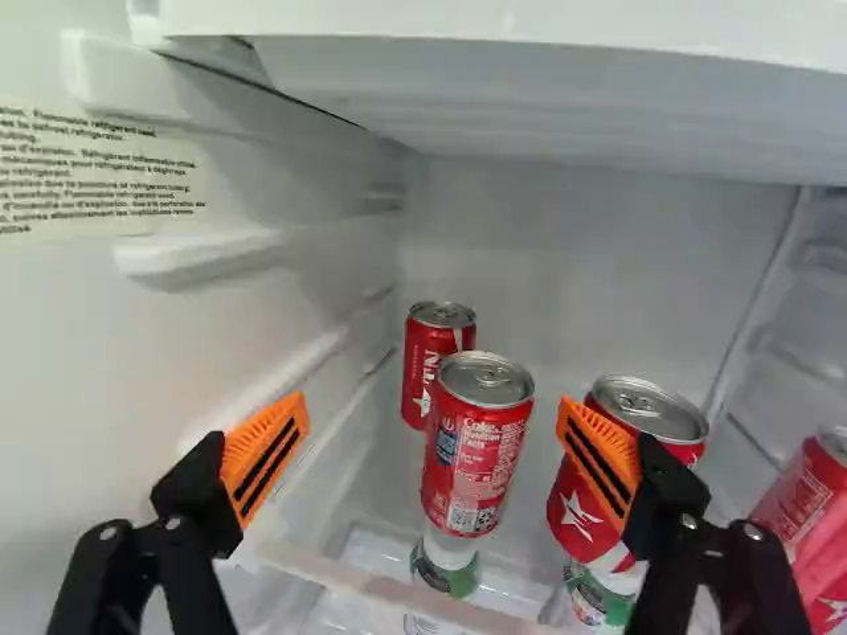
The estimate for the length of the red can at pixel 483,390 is 11.1 cm.
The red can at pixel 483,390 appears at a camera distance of 16.4 cm.
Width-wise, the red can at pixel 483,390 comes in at 5.0 cm.
